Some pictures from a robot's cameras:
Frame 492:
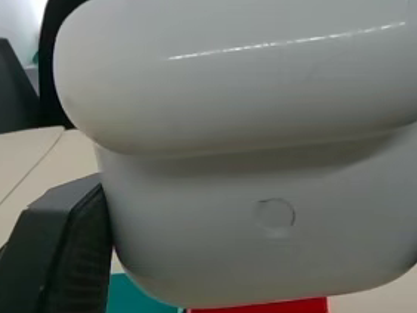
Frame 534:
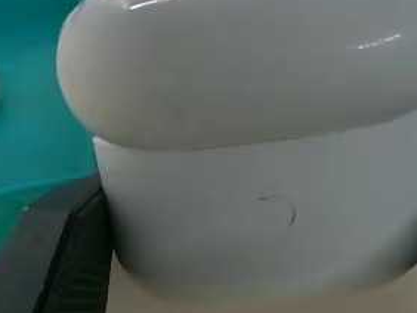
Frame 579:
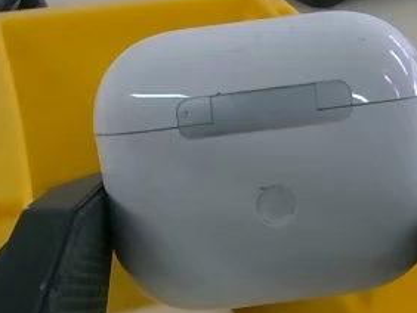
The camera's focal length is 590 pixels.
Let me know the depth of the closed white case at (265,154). That's 8.7cm.
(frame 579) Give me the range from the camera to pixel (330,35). Somewhere near 8.7cm.
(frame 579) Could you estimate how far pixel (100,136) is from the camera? Roughly 9.0cm from the viewpoint.
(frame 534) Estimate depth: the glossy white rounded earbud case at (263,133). Somewhere near 7.8cm.
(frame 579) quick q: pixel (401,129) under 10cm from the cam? Yes
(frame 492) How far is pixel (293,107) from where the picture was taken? Around 7.4cm.
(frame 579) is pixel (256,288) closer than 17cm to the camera Yes
